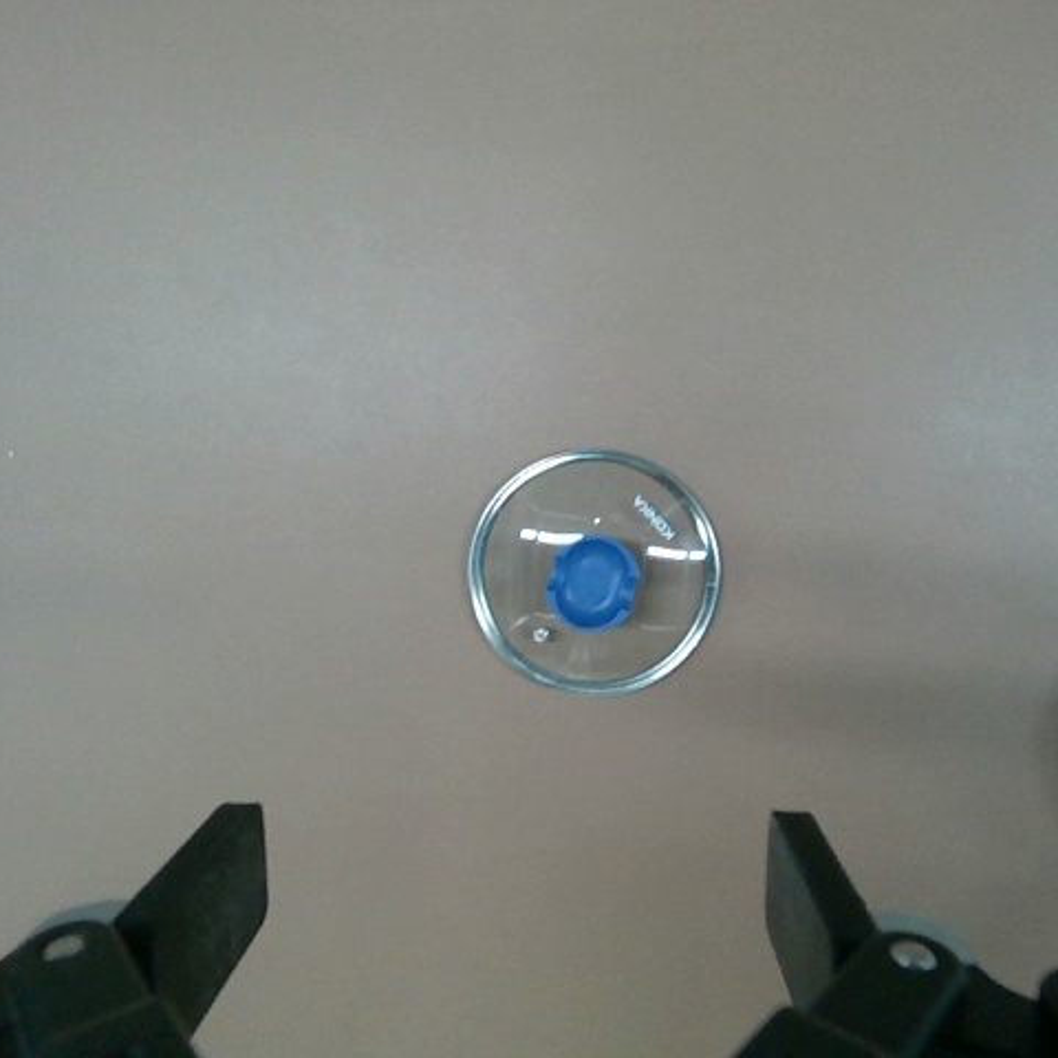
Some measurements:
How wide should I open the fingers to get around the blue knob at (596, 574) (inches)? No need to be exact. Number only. 2
